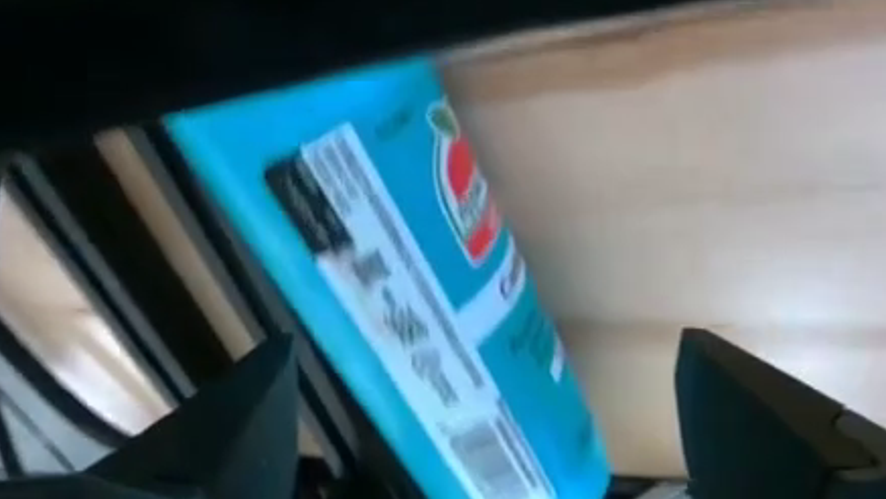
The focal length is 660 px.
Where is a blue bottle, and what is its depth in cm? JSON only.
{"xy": [333, 159], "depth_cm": 10.3}
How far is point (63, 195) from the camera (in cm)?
17.2
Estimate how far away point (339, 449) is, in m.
0.21
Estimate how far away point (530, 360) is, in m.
0.14
